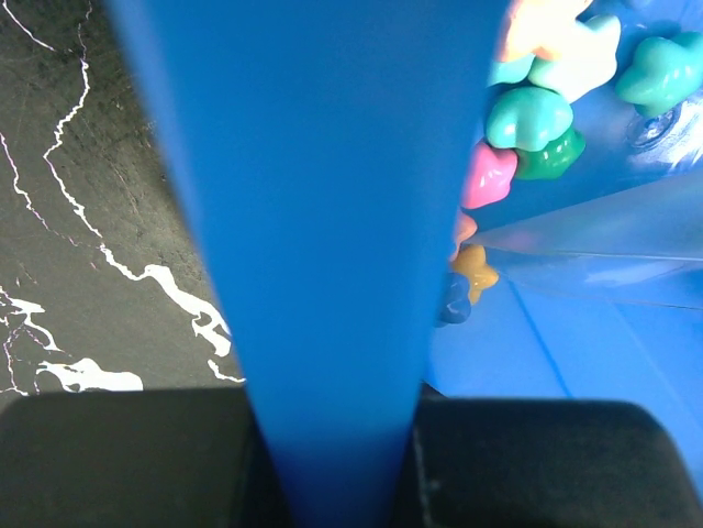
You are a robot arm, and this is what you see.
The point at (540, 129): less than 25cm from camera?
(A) No
(B) Yes
-> B
The point at (200, 263): less than 21cm from camera?
(A) No
(B) Yes
-> B
The point at (502, 490): less than 6cm from camera?
(A) No
(B) Yes
-> B
The point at (7, 235): less than 8.9cm from camera?
(A) No
(B) Yes
-> A
The point at (109, 349): less than 40cm from camera?
(A) Yes
(B) No
-> A
The point at (235, 361): less than 40cm from camera?
(A) Yes
(B) No
-> A
Could you work out the distance between the point at (561, 68) and the point at (7, 235)?
(A) 18.1cm
(B) 29.4cm
(C) 47.9cm
-> A
the depth at the point at (561, 68)?
(A) 34.7cm
(B) 24.4cm
(C) 17.2cm
(D) 12.1cm
-> D
